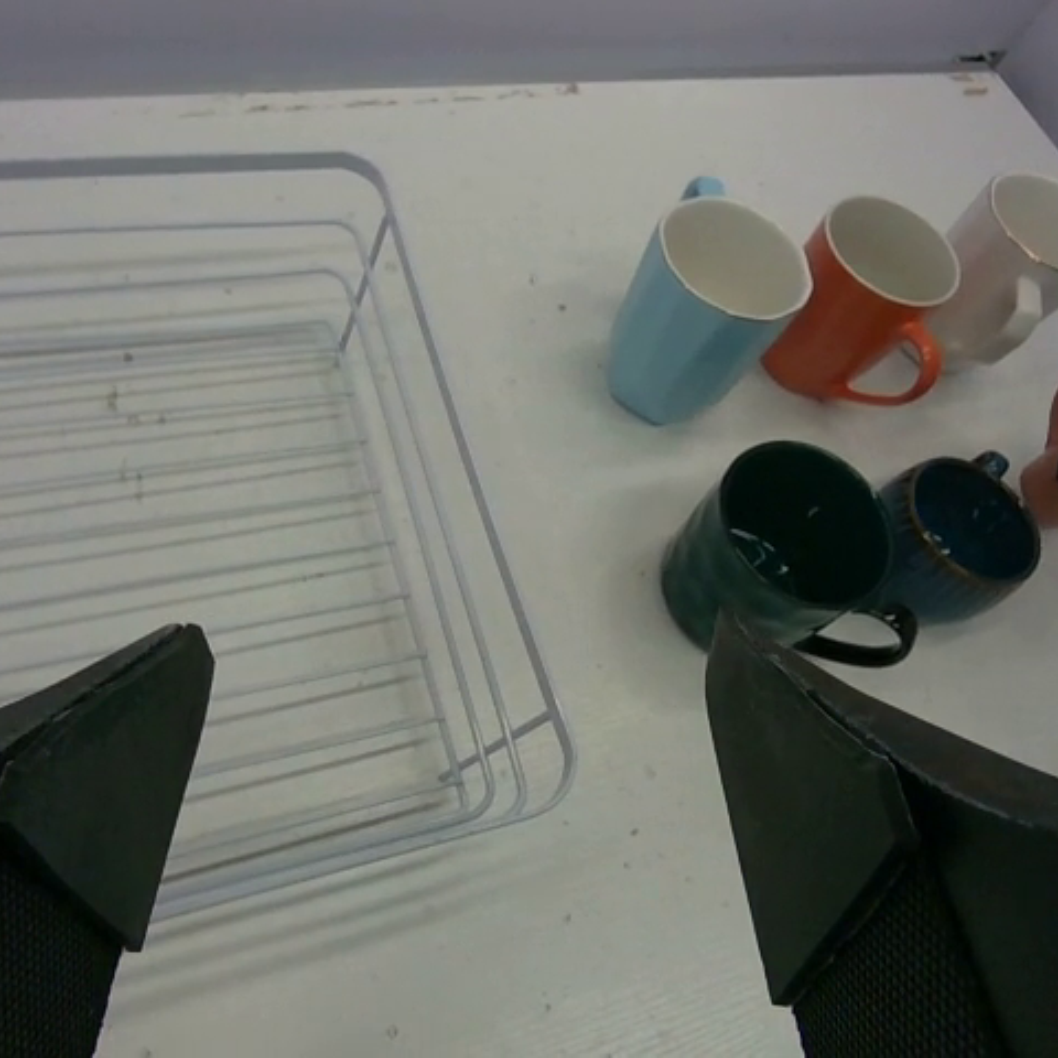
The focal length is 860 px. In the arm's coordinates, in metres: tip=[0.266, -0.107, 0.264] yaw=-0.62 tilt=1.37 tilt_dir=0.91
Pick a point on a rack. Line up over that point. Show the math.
Rack: at (109, 508)
Where the gripper would land: (351, 888)
Error right in the picture ≈ -0.129 m
Error up in the picture ≈ 0.167 m
Picture right, in the arm's axes = (cos(yaw), sin(yaw)) = (cos(-0.62), sin(-0.62)) = (0.814, -0.581)
Picture up, in the arm's axes = (-sin(yaw), cos(yaw)) = (0.581, 0.814)
Move = error right · picture right + error up · picture up = -0.129 · (0.814, -0.581) + 0.167 · (0.581, 0.814) = (-0.008, 0.211) m
New position = tip + move = (0.266, -0.107) + (-0.008, 0.211) = (0.258, 0.104) m
Distance to move = √((-0.008)² + 0.211²) = 0.211 m
Lined up to begin with (within 0.02 m)? 0.211 ≥ 0.02, so no
